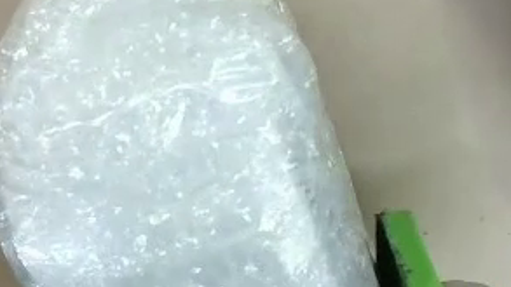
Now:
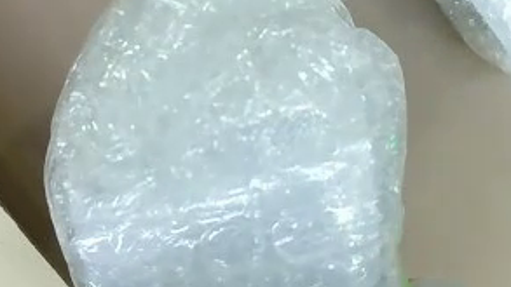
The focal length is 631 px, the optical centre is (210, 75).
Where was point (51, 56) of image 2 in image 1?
out of view
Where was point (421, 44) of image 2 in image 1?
out of view
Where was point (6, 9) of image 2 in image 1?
out of view
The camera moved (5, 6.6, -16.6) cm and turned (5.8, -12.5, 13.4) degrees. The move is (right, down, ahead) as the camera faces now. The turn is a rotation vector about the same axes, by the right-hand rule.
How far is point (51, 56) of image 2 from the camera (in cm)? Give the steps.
Same point in image 1: out of view, so can't triangulate
Estimated depth ~ 35.2 cm
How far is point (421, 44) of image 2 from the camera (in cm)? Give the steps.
Same point in image 1: out of view, so can't triangulate
Estimated depth ~ 31.1 cm
